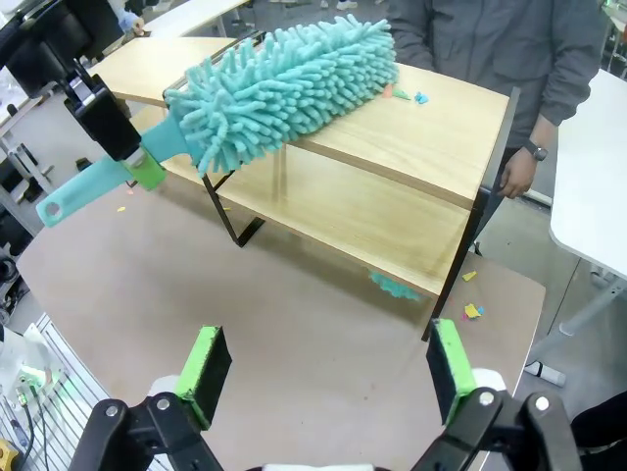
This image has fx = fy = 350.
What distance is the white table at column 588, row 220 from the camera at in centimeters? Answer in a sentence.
In camera coordinates, the white table at column 588, row 220 has a depth of 66.5 centimeters.
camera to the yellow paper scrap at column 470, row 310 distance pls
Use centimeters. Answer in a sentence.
Along the camera's viewing axis, the yellow paper scrap at column 470, row 310 is 57.2 centimeters out.
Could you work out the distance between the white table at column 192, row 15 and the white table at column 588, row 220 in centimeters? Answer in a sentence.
The white table at column 588, row 220 lies at a distance from the white table at column 192, row 15 of about 209.0 centimeters.
